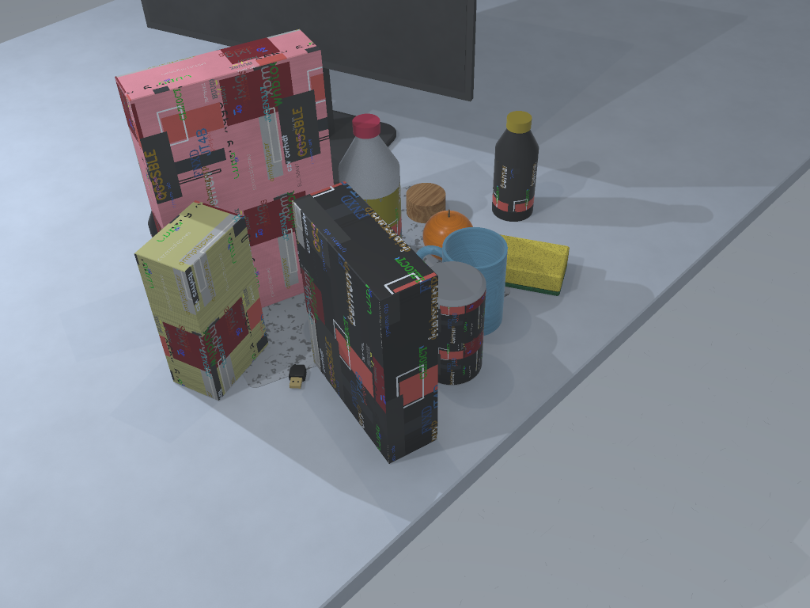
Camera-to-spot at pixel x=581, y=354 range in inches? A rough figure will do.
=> 37
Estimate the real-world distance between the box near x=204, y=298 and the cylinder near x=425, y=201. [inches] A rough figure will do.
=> 15
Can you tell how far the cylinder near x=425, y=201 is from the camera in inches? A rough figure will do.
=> 44
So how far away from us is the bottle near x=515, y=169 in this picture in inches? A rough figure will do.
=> 42
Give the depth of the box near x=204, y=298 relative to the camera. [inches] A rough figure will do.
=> 32
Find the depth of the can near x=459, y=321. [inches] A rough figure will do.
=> 33
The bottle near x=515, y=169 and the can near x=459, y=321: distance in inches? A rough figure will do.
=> 12
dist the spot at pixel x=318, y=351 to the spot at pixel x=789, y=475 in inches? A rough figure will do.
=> 42
